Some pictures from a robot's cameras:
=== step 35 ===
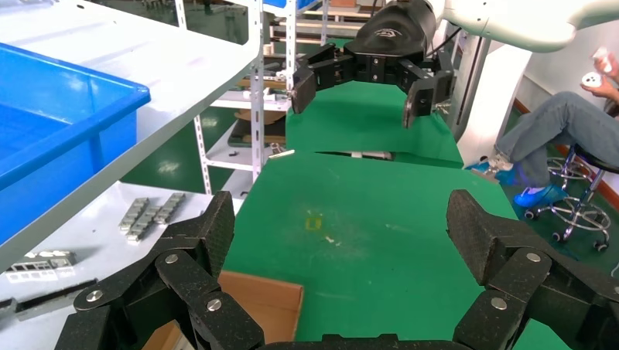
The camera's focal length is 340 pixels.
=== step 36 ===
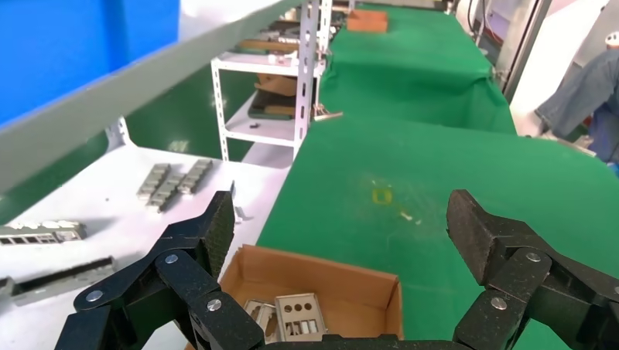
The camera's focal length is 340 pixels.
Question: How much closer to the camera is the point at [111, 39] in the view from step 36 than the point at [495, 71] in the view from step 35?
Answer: 151.2 cm

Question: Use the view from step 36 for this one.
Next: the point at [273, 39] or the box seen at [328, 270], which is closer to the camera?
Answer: the box seen at [328, 270]

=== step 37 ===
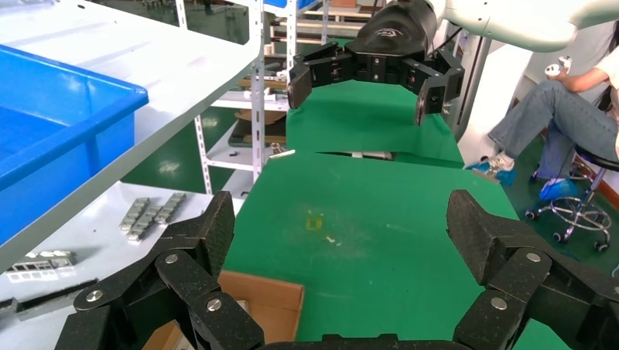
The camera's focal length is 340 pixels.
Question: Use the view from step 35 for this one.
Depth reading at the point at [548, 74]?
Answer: about 309.4 cm

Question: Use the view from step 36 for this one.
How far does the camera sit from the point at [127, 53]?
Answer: about 17.9 cm

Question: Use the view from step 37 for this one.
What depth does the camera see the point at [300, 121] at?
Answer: about 143.6 cm

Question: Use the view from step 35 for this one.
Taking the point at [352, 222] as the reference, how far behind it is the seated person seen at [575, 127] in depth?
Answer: about 96.6 cm

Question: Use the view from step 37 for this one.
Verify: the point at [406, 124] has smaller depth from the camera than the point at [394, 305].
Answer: no

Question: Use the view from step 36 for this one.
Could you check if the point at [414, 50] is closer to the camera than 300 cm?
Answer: yes

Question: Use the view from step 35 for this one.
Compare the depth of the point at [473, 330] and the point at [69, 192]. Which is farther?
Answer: the point at [69, 192]

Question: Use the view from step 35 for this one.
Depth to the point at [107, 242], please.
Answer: about 78.5 cm

